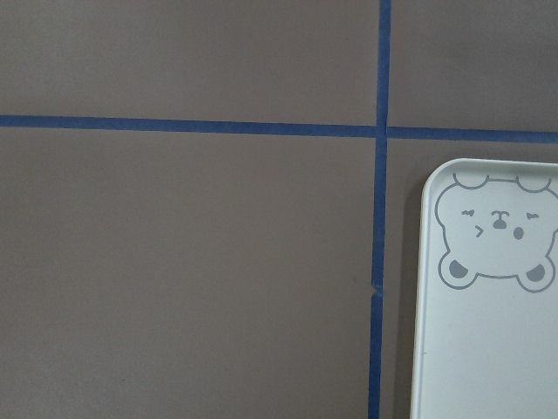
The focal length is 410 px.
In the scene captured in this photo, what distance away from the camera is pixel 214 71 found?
34.6 centimetres

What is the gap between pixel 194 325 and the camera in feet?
1.135

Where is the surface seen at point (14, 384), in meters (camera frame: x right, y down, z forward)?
(-0.226, 0.147, 0.343)

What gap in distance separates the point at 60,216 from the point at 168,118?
0.406 ft

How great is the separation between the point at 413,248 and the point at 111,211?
260mm

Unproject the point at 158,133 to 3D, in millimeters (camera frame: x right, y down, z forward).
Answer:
(-103, -67, 345)

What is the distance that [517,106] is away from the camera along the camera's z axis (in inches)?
13.77

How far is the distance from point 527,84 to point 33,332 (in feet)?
1.556

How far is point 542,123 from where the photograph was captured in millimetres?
350

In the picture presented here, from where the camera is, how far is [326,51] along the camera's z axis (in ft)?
1.139

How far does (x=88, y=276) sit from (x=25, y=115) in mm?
147

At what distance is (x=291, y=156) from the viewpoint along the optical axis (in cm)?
34.7

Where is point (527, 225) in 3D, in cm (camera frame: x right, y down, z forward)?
(21.3, 1.2, 34.8)

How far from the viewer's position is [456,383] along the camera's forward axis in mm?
346

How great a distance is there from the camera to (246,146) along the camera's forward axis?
0.346 m

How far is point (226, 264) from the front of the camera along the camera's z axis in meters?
0.346

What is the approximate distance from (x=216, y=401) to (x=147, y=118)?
24.8 centimetres

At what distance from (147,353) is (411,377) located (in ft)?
0.742
